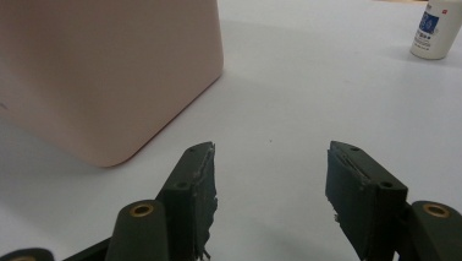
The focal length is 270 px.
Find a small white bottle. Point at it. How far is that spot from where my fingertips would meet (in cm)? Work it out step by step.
Where the fingertips would meet: at (269, 162), depth ≈ 11.2 cm
Small white bottle: at (444, 15), depth ≈ 21.7 cm
Forward = object depth - fingertip depth = 21.7 - 11.2 = 10.5 cm
Right of the fingertips ≈ 15.2 cm
Down from the fingertips ≈ -11.4 cm
Total distance = √(forward² + right² + down²) = √(10.5² + 15.2² + (-11.4)²) = 21.7 cm
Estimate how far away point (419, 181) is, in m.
0.154
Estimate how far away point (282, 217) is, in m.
0.145
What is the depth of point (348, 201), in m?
0.085
